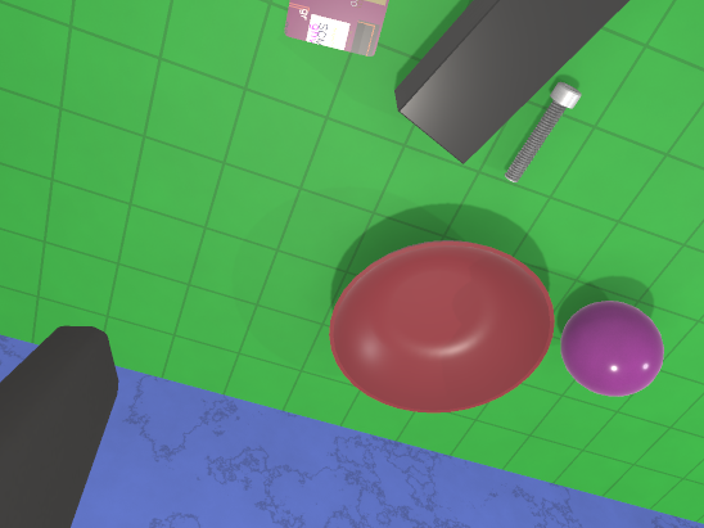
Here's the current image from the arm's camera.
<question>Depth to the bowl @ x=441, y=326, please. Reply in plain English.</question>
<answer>I'd say 46.9 cm.</answer>
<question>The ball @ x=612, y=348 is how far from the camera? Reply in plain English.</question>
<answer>That's 41.0 cm.</answer>
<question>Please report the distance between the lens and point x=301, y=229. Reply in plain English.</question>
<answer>Around 42.5 cm.</answer>
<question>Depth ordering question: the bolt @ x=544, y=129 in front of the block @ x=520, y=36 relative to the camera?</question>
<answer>no</answer>
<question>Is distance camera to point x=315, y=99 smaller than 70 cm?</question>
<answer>yes</answer>
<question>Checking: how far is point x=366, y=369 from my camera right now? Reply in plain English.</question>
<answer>Its depth is about 46.6 cm.</answer>
